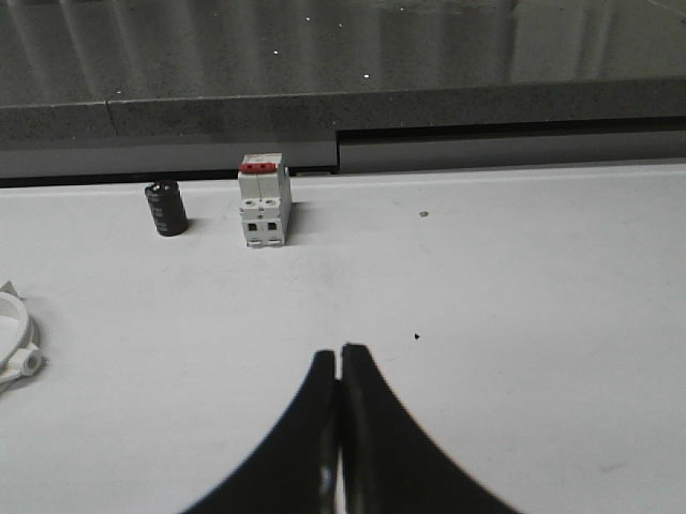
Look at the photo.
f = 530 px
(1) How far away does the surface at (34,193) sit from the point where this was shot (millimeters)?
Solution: Approximately 584 mm.
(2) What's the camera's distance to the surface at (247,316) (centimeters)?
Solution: About 40 cm from the camera.
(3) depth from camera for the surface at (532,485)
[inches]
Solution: Roughly 11 in from the viewpoint.
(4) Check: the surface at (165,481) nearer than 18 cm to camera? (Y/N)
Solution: N
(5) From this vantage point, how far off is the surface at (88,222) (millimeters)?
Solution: About 529 mm from the camera.
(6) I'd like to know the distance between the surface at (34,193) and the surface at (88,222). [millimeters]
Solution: Roughly 106 mm in a straight line.
